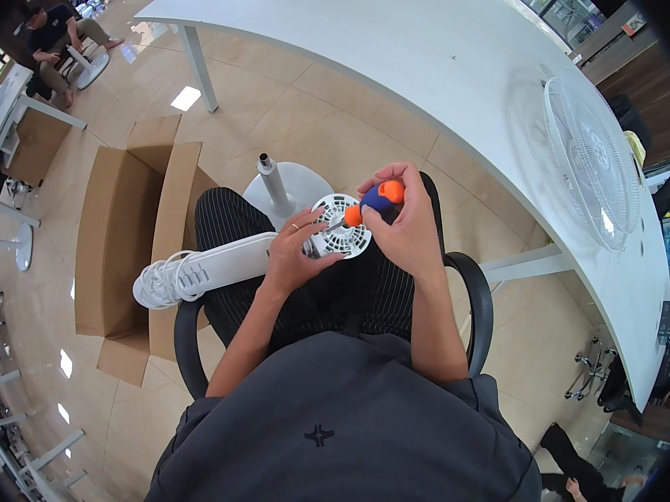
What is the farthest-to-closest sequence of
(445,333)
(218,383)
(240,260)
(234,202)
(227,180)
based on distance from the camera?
(227,180) → (234,202) → (240,260) → (218,383) → (445,333)

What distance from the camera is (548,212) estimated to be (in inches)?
14.92

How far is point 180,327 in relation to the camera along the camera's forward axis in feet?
1.33

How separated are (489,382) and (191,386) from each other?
529 mm

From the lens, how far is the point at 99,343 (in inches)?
19.90

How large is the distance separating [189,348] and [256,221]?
300mm

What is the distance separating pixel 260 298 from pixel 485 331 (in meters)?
0.43

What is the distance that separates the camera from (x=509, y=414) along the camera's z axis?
1133mm

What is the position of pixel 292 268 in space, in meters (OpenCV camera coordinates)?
(-0.063, 0.026, 0.376)

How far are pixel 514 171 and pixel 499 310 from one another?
3.702 feet

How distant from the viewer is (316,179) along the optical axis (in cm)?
107.6

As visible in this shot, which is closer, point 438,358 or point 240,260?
point 438,358

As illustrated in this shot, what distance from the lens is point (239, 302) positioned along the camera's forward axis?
44.9 centimetres

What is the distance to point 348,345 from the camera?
37.7cm

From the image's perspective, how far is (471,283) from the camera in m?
0.46

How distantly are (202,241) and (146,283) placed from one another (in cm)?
15.1

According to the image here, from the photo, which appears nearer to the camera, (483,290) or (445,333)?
(445,333)

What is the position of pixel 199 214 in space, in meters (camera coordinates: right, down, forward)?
(-0.299, -0.082, 0.509)

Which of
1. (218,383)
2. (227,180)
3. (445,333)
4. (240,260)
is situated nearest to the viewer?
(445,333)

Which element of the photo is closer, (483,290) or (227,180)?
(483,290)

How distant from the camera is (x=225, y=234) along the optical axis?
0.49 metres

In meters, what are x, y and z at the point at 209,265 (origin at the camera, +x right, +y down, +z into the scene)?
(-0.222, 0.025, 0.419)

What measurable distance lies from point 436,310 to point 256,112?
129.7 centimetres
